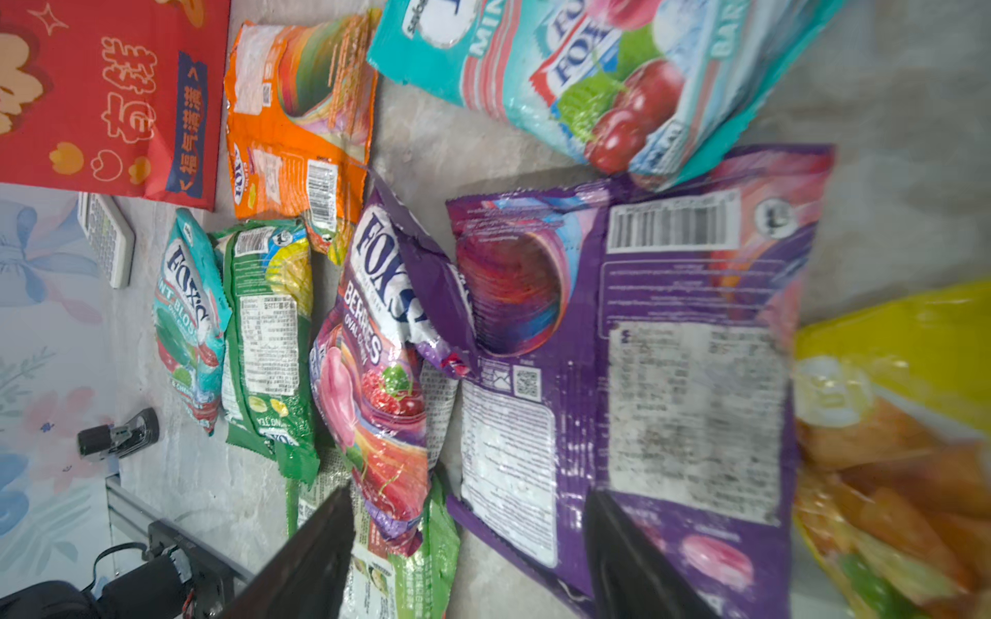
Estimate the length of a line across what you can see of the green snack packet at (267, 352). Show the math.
True size ~ 15.8 cm
Edges: (261, 222), (272, 459)
Size in pixels = sqrt((272 - 261)**2 + (459 - 222)**2) = 237 px
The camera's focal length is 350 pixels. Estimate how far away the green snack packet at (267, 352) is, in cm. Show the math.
Distance from the camera = focal length * true size / size in pixels = 350 * 15.8 / 237 = 23.3 cm
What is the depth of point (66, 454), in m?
0.529
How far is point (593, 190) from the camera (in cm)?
12.8
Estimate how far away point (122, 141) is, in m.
0.251
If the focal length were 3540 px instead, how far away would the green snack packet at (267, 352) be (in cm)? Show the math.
Distance from the camera = focal length * true size / size in pixels = 3540 * 15.8 / 237 = 236.0 cm
